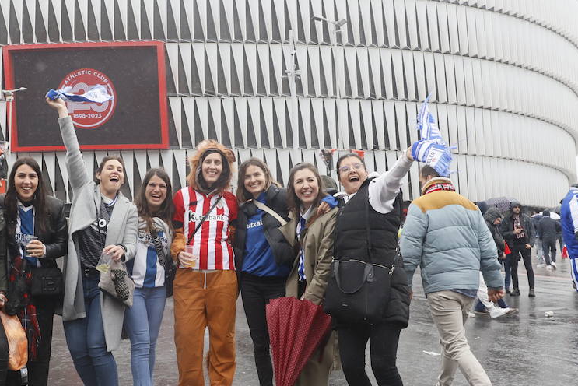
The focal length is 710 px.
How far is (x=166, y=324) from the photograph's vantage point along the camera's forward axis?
1004cm

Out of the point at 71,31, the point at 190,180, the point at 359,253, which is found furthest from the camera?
the point at 71,31

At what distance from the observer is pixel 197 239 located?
5234 millimetres

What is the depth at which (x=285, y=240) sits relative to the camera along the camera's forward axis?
521 cm

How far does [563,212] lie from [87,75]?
4031 centimetres

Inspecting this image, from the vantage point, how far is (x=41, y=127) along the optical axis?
42562 mm

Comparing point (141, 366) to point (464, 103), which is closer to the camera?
point (141, 366)

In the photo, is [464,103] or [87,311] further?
[464,103]

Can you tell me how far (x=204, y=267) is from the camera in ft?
17.0

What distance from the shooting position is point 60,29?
45.8m

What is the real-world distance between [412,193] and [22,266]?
46.6 metres

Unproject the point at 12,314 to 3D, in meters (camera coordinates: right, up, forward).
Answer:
(-1.85, -0.82, 4.56)

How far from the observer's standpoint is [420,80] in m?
52.4

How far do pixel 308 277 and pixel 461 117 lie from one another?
165ft

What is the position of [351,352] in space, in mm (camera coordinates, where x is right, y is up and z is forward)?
(386, -1013, 4562)

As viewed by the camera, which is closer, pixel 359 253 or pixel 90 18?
pixel 359 253

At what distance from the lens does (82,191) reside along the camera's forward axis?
4998 millimetres

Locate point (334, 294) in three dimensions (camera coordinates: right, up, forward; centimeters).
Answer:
(28, -64, 454)

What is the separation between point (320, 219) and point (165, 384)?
7.78 ft

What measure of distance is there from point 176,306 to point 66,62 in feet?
135

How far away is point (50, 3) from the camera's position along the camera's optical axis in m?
45.9

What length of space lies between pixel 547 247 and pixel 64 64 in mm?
31461

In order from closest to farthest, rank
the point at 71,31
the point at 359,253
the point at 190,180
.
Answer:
the point at 359,253 < the point at 190,180 < the point at 71,31
